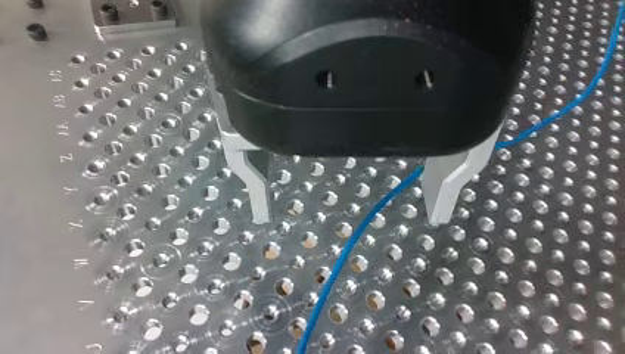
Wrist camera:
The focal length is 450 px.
[INFO] lens-to-surface at (544,164) distance (centimeters): 28.4
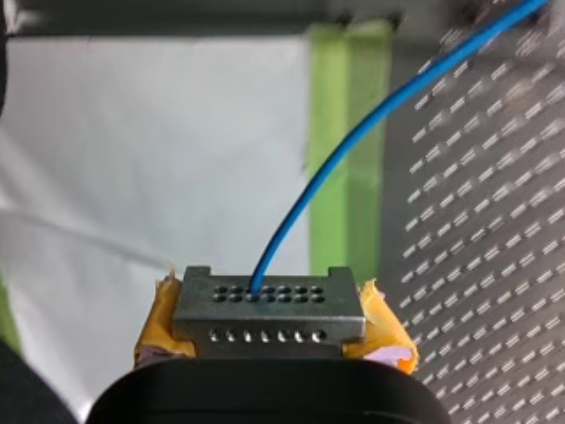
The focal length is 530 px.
[INFO] lens-to-surface at (173,234) distance (centimeters): 45.2
